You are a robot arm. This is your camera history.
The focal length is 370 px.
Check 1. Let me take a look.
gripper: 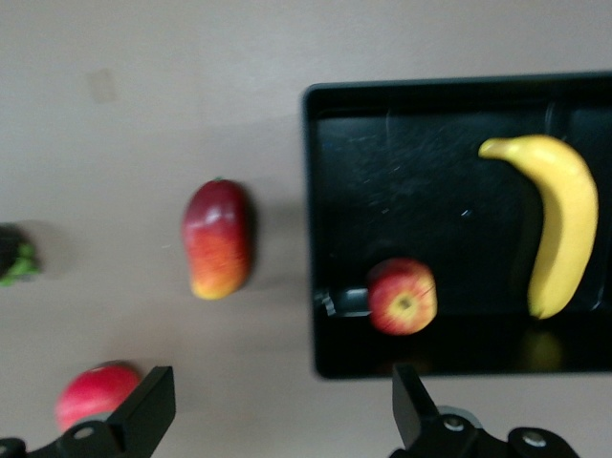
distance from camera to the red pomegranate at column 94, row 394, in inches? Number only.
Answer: 15.1
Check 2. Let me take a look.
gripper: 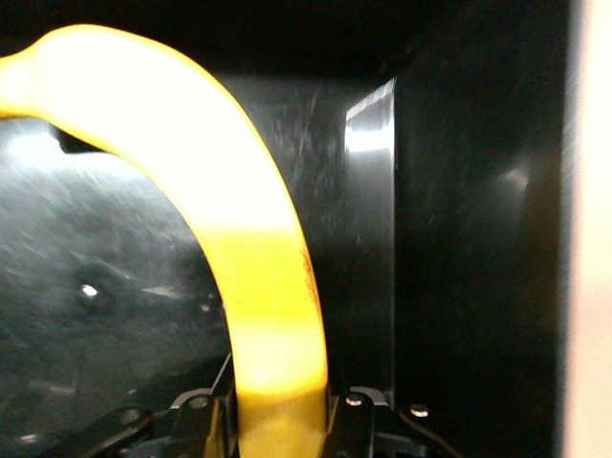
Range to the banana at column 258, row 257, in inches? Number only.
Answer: 3.9
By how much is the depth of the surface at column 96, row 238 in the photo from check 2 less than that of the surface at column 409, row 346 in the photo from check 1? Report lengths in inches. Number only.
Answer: 7.5
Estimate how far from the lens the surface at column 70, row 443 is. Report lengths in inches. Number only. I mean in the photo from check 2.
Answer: 3.8
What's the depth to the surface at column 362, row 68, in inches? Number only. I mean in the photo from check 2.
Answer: 7.2
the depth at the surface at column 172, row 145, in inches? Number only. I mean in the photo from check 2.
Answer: 3.6
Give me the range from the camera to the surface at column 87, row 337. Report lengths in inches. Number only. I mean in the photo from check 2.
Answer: 6.6
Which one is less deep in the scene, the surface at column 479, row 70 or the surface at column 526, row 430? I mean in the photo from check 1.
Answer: surface at column 526, row 430
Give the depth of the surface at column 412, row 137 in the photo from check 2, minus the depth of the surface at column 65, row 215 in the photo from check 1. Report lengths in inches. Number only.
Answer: -8.4
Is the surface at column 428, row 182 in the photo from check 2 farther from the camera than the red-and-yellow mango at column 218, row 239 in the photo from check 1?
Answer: no
